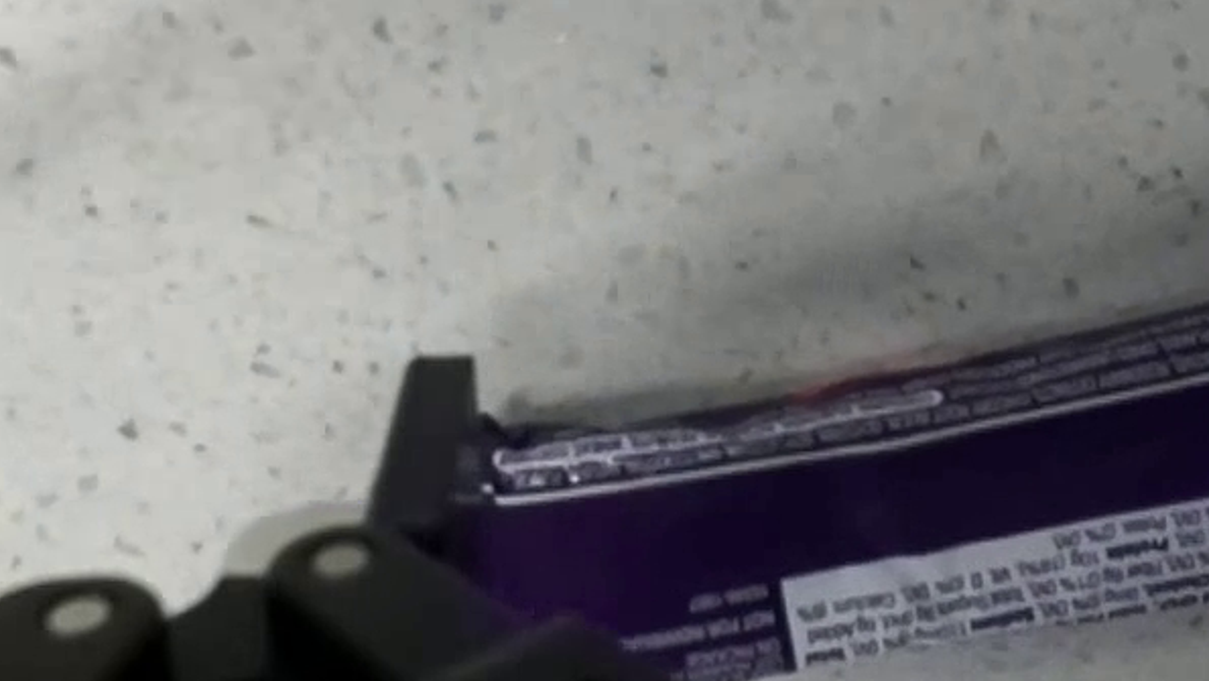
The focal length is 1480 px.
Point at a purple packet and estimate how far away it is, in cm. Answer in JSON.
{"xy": [911, 488], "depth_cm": 19.1}
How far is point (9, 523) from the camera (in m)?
0.21
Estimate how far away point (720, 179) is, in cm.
19.4
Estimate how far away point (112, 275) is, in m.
0.20
